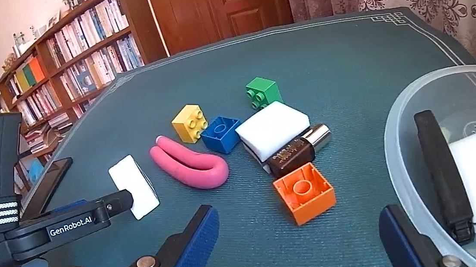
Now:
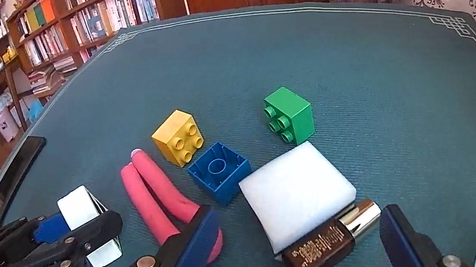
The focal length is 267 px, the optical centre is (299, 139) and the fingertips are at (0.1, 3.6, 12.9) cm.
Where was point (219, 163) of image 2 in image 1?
[221, 126]
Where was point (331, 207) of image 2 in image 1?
[295, 131]
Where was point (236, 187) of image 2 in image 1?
[234, 135]
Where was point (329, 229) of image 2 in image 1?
[294, 141]
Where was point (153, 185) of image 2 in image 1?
[174, 153]
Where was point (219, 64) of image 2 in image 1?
[210, 81]
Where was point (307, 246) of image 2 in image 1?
[282, 152]
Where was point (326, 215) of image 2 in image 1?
[292, 136]
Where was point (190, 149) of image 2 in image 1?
[199, 128]
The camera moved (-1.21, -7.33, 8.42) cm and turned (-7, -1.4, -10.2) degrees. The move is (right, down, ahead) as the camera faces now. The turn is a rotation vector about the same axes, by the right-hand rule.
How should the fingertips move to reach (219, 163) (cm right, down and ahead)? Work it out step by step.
In image 1: (221, 126)
Lens distortion: small
Corrected for the turn = (221, 126) rotated by (7, 1.4, 10.2) degrees = (233, 80)
Shift in y = 80 - 163 = -83 px
Pixels from centre = 80 - 139 = -59 px
Depth = (focal length × move down - pixels from centre × move ahead) / shift = (267 × (-7.33) - (-59) × 8.42) / (-83) = (-1957.11 - (-496.78)) / (-83) = -1460.33 / (-83) = 17.6 cm
Right of the camera = (x - centre x) × depth / focal length = (219 - 299) × 17.6 / 267 = -5.3 cm
Down from the camera = (y - centre y) × depth / focal length = (163 - 139) × 17.6 / 267 = 1.6 cm
Offset = (right, down, depth) - fingertips = (-5.3, 1.6, 17.6) - (0.1, 3.6, 12.9) = (-5.4, -2.0, 4.7) cm
Between the fingers? no
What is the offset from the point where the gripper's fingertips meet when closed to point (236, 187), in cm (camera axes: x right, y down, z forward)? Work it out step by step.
In image 1: (234, 135)
Lens distortion: small
Corrected for the turn = (234, 135) rotated by (7, 1.4, 10.2) degrees = (245, 91)
Shift in y = 91 - 187 = -96 px
Pixels from centre = 91 - 139 = -48 px
Depth = (focal length × move down - pixels from centre × move ahead) / shift = (267 × (-7.33) - (-48) × 8.42) / (-96) = (-1957.11 - (-404.16)) / (-96) = -1552.95 / (-96) = 16.2 cm
Right of the camera = (x - centre x) × depth / focal length = (236 - 299) × 16.2 / 267 = -3.8 cm
Down from the camera = (y - centre y) × depth / focal length = (187 - 139) × 16.2 / 267 = 2.9 cm
Offset = (right, down, depth) - fingertips = (-3.8, 2.9, 16.2) - (0.1, 3.6, 12.9) = (-3.9, -0.7, 3.3) cm
Between the fingers? no
